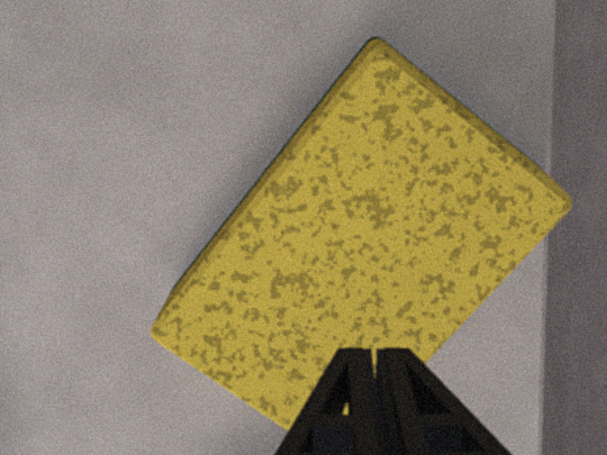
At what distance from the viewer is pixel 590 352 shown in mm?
754

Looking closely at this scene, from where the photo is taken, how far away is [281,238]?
213 mm

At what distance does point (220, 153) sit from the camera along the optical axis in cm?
23.9

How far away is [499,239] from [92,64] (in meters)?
0.14

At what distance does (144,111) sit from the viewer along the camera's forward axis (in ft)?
0.77

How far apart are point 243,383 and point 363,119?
90 millimetres

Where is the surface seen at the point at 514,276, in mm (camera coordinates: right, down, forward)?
(71, 16, 248)

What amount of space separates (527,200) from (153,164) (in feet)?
0.39

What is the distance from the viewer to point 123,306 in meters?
0.26

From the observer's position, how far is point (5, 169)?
0.801 ft

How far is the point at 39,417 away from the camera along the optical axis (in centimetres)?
27.6

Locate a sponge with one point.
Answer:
[359, 237]

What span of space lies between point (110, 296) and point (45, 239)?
0.095ft

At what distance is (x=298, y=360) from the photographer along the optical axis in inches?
8.89

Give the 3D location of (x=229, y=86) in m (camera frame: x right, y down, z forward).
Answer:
(-0.023, -0.044, 0.231)
